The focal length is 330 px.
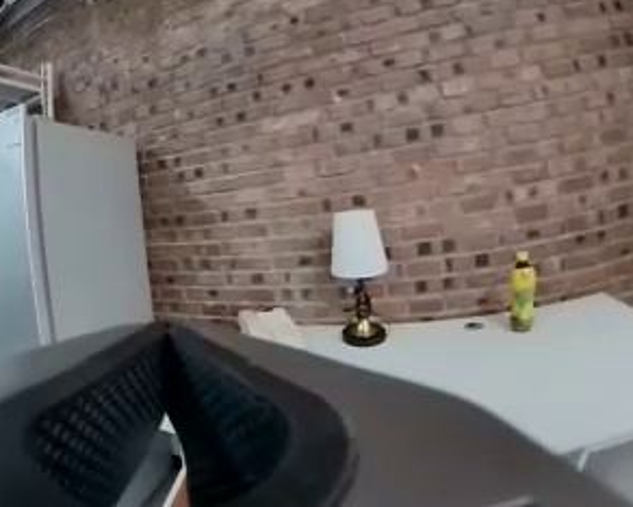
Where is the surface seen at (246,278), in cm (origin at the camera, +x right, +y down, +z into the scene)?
(-24.4, 9.4, 120.2)

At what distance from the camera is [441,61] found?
995 millimetres

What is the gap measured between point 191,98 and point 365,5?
2.360ft

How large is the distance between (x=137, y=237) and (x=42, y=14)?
149.3 cm

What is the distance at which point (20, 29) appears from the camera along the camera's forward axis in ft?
3.51

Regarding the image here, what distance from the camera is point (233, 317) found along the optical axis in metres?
1.24

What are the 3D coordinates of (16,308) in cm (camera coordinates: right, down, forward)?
(-76.3, 21.0, 65.7)

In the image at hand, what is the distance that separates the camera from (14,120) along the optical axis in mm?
543

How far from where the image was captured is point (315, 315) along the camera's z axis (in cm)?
120.1

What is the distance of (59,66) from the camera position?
3.601ft

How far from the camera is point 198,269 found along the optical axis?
3.994ft

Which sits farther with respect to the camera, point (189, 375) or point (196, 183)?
point (196, 183)

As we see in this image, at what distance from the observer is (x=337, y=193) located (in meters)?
1.11

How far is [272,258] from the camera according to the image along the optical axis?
1.18m

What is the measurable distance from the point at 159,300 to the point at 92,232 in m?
0.48

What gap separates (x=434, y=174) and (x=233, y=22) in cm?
88.6

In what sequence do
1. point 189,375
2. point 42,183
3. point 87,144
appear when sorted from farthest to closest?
1. point 87,144
2. point 42,183
3. point 189,375

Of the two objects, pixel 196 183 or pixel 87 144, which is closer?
pixel 87 144

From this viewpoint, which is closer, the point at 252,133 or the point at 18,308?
the point at 18,308

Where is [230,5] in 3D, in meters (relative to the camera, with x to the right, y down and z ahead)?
(-0.254, -0.928, 0.994)

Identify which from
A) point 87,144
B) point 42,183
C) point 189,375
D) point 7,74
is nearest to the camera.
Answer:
point 189,375

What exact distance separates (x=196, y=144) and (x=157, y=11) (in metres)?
0.64

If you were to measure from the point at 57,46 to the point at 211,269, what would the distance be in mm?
1420
